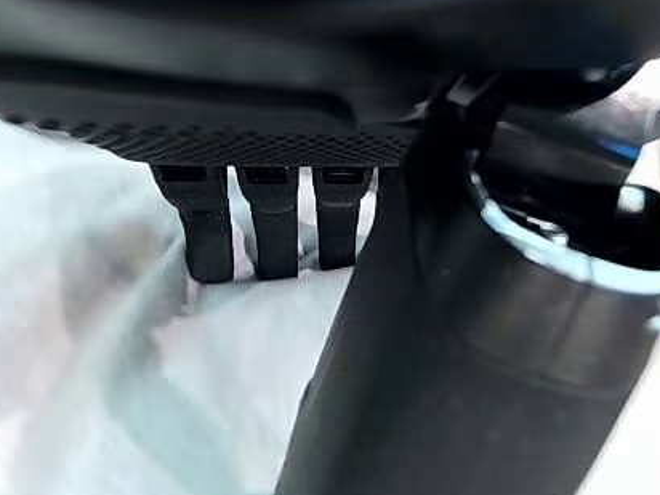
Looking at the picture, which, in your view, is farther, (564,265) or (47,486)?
(47,486)

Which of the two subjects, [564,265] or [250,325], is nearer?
[564,265]

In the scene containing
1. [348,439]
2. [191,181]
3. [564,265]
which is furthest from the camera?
[191,181]

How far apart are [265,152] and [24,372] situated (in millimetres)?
106

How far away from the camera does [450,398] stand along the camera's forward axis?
0.187 feet

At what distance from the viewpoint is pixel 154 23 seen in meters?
0.05

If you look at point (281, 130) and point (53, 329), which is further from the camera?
point (53, 329)

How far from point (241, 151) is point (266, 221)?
0.06 m

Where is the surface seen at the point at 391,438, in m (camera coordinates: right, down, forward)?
(0.008, 0.024, 0.064)

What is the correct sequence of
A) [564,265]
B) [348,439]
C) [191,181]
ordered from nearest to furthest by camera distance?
1. [564,265]
2. [348,439]
3. [191,181]

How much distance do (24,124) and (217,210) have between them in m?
0.06

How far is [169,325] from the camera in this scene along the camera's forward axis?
0.15 meters

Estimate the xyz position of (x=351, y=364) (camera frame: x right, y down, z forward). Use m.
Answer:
(0.003, 0.016, 0.068)

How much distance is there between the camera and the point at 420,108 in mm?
64

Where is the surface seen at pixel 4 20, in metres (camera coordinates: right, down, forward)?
(-0.033, -0.023, 0.049)

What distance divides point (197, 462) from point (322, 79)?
113 millimetres

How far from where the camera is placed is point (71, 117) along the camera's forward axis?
0.07 meters

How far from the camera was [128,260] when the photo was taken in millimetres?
158

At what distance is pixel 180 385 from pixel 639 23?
0.14 metres

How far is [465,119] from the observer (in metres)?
0.06

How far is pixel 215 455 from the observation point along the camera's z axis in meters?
0.13

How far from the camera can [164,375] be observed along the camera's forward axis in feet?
0.47

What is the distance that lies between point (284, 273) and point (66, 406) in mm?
69
